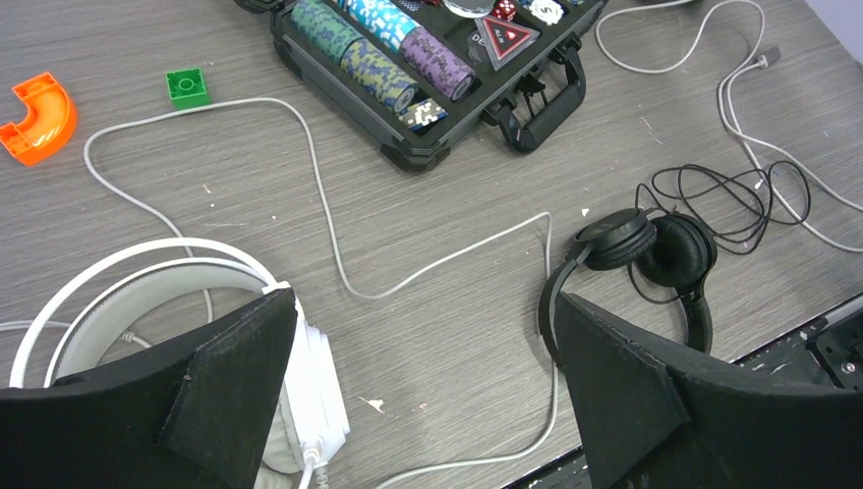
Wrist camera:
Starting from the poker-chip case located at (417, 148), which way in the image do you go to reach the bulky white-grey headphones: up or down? down
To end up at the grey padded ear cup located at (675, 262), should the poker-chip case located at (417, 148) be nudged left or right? right
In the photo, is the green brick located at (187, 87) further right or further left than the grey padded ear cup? left
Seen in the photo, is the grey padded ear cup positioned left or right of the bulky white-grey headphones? right
